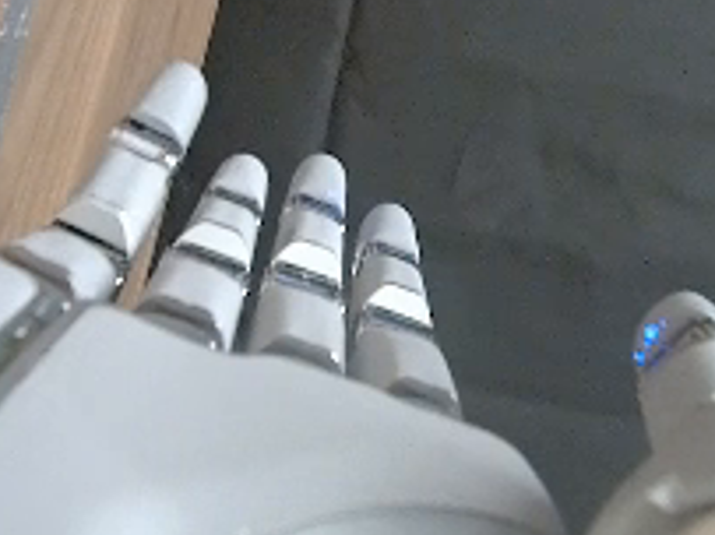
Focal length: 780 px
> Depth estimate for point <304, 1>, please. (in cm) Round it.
Approx. 53cm.
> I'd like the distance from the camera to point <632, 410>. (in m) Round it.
Approx. 0.53m.
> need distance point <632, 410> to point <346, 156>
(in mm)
Approx. 248mm.
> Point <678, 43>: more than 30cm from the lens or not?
Yes.
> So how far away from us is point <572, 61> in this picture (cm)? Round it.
Approx. 52cm.
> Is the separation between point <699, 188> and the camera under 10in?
No.
